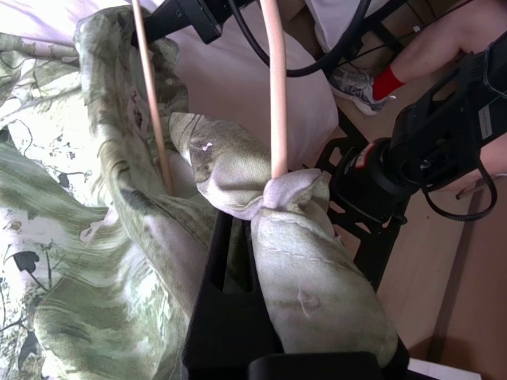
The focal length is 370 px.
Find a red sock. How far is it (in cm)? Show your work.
Pixel: (387, 82)
Opposite edges: (372, 94), (394, 76)
Size in pixels = √((394 − 372)² + (94 − 76)²) = 28 px
Physical size ≈ 10.1 cm
Distance = focal length × physical size / size in pixels = 370 × 10.1 / 28 = 133.5 cm
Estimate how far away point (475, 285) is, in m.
1.597
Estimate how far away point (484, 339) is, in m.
1.468
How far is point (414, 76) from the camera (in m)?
1.301
